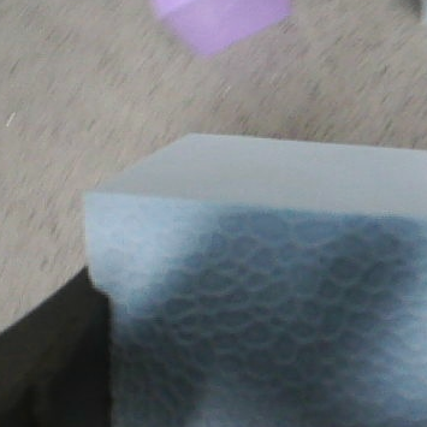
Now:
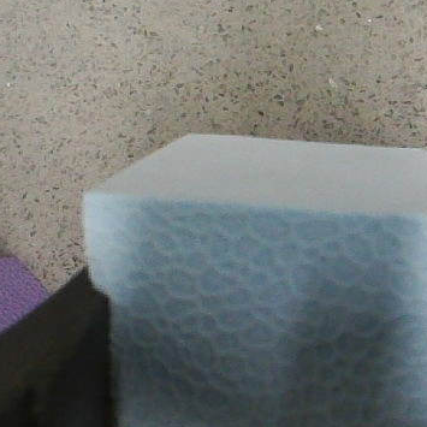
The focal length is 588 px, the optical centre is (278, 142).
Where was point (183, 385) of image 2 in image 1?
moved
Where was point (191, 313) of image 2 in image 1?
moved
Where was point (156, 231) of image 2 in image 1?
moved
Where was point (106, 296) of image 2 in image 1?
on the gripper
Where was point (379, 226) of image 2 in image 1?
moved
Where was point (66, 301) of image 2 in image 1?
on the gripper
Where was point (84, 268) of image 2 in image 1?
on the gripper
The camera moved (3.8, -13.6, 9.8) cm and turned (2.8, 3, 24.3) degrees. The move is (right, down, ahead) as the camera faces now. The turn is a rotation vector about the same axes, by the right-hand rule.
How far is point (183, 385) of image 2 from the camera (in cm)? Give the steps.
In image 1: it moved, so can't triangulate
Depth by eye ≈ 9.1 cm
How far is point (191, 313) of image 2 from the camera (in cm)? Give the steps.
In image 1: it moved, so can't triangulate
Depth by eye ≈ 8.9 cm
